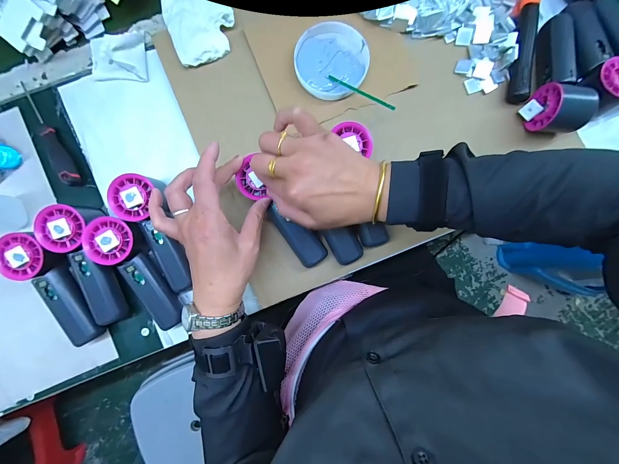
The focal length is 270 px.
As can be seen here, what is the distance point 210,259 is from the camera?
26.8cm

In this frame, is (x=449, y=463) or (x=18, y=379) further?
(x=18, y=379)

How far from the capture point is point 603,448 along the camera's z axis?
12.3cm

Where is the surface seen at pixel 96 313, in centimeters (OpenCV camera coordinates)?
(-27.0, 10.4, 34.2)

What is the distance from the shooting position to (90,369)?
1.183 ft

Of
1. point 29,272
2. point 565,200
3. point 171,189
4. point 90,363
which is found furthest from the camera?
point 90,363

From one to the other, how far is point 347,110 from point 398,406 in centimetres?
35.6

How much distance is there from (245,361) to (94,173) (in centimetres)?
33.0

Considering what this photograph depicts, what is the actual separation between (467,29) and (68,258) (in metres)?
0.61

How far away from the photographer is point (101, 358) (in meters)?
0.36

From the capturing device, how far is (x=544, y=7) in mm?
402

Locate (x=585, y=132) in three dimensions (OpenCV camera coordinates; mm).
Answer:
(401, -145, 393)

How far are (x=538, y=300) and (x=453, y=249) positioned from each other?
373 mm

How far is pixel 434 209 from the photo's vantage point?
0.24 meters

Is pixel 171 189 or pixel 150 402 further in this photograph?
pixel 150 402

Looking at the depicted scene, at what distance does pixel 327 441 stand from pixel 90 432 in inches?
53.55

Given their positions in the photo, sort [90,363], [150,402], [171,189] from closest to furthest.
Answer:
[171,189], [90,363], [150,402]

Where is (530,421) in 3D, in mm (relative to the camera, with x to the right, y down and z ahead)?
(118, 101, 144)

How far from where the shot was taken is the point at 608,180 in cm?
19.6

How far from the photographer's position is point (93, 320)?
341 mm

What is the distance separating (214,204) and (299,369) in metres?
0.25

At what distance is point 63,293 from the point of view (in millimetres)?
337

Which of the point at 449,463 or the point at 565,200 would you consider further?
the point at 565,200
